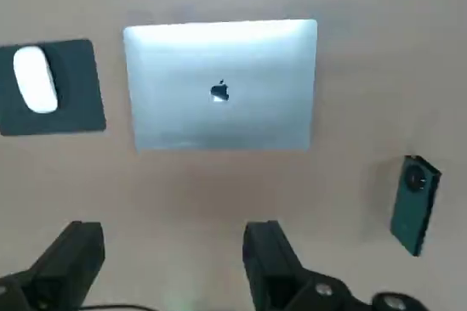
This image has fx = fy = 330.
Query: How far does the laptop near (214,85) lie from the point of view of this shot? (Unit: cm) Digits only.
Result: 54.6
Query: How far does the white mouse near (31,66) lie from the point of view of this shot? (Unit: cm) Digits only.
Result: 54.4
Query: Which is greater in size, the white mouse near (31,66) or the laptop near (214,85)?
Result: laptop
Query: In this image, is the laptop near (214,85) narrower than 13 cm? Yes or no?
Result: no
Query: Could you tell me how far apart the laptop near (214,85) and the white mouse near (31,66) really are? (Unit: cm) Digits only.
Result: 30.7
